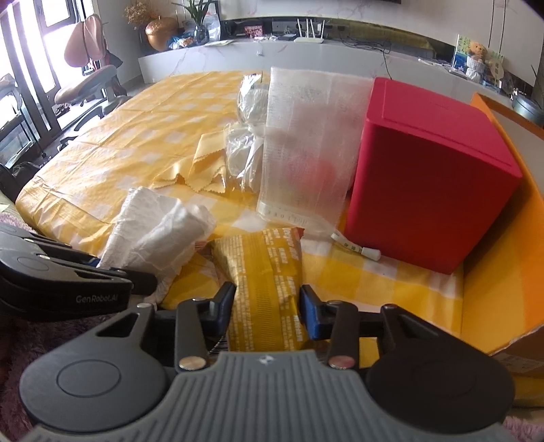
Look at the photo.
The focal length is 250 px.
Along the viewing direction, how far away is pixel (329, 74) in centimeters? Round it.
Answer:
20 centimeters
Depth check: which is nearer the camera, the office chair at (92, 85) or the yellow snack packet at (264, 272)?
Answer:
The yellow snack packet
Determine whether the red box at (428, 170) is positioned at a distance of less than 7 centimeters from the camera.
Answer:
Nope
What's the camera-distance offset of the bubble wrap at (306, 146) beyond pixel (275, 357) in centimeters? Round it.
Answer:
15 centimeters
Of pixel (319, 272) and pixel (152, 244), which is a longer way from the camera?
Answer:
Pixel (319, 272)
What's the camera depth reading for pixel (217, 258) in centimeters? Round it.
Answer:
16 centimeters
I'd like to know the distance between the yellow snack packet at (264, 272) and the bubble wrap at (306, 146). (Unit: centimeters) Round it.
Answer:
13 centimeters
